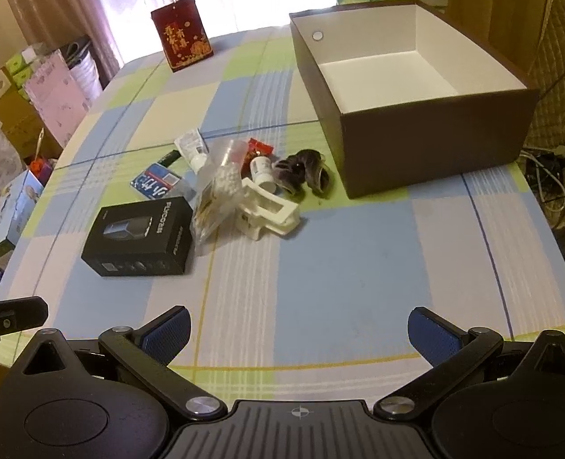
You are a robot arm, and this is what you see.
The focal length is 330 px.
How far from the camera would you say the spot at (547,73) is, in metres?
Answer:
Around 0.610 m.
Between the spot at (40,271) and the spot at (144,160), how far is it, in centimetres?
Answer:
Around 24.9 cm.
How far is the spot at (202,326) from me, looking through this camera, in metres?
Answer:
Around 0.319 m.
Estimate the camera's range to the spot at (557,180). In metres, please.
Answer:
Around 0.602 m.
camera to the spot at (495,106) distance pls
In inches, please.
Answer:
Around 11.0 in.
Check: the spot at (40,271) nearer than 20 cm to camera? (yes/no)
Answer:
No.
